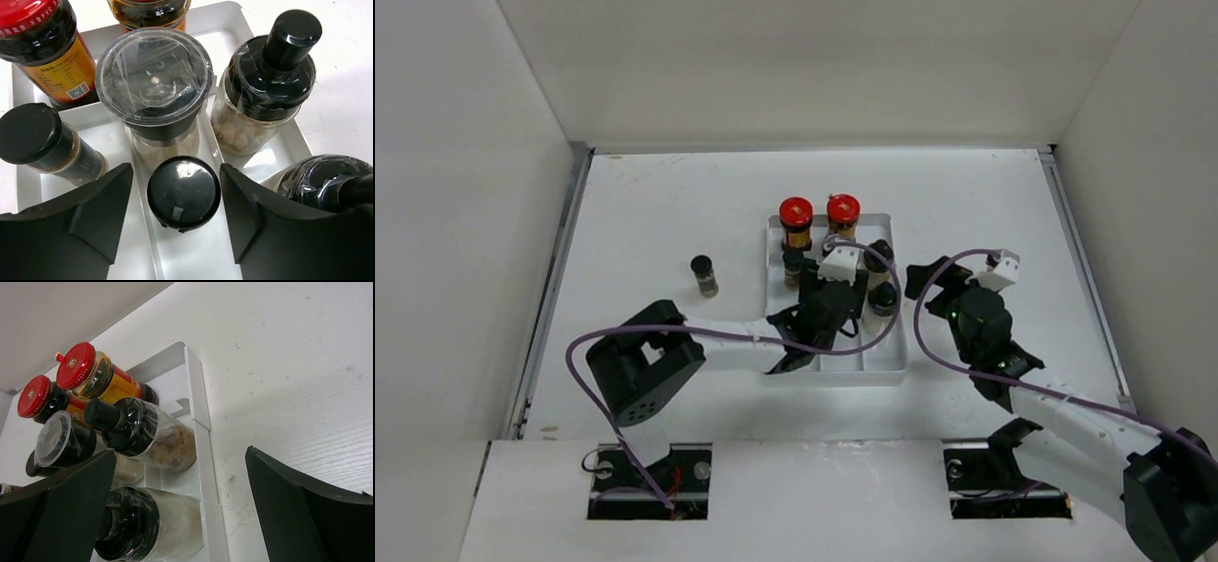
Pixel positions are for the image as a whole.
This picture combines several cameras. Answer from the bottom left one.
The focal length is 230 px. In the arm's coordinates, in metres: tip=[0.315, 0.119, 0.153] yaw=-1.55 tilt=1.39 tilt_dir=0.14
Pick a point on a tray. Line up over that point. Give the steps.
Tray: at (195, 392)
Where the gripper would land: (250, 488)
Gap right in the image ≈ -0.042 m
Gap up in the image ≈ 0.119 m
Image right, in the arm's axes = (cos(yaw), sin(yaw)) = (cos(-1.55), sin(-1.55)) = (0.021, -1.000)
Image up, in the arm's axes = (-sin(yaw), cos(yaw)) = (1.000, 0.021)
Move = gap right * image right + gap up * image up = -0.042 * (0.021, -1.000) + 0.119 * (1.000, 0.021) = (0.118, 0.044) m
Goal = tip + move = (0.315, 0.119) + (0.118, 0.044) = (0.433, 0.163) m
Distance to move = sqrt(0.118^2 + 0.044^2) = 0.126 m
Lined up before the move (within 0.02 m)? 0.126 >= 0.02, so no
